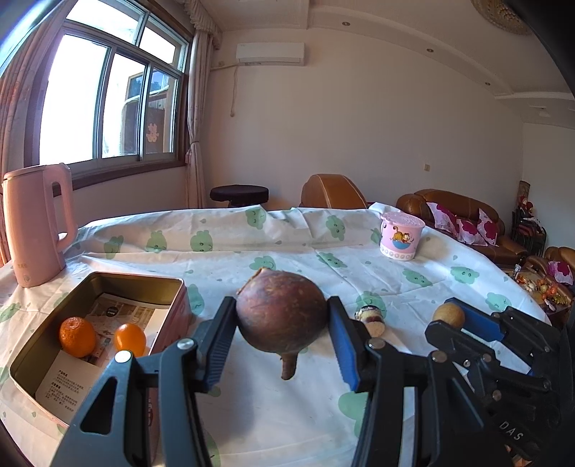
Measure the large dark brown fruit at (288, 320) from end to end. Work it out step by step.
Real span ≈ 4.4 cm
Edges: (249, 280), (310, 343)
Span in the image = √((310 − 249)² + (343 − 280)²) = 88 px
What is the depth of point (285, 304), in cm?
9.7
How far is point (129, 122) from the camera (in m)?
1.233
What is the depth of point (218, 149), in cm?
234.0
